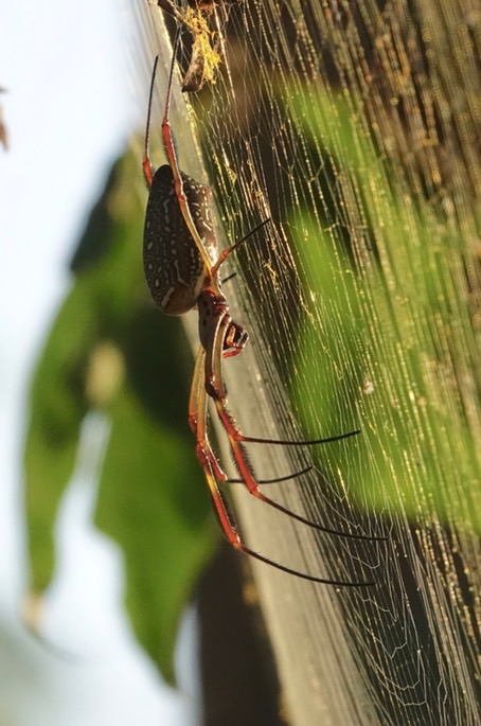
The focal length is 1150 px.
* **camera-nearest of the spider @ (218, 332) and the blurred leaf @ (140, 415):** the spider
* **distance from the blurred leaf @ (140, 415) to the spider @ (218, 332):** 3.8 inches
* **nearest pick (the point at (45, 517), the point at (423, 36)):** the point at (45, 517)
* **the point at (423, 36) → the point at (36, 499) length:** 7.2 inches
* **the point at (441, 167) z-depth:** 14.1 inches
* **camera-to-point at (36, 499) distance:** 10.8 inches
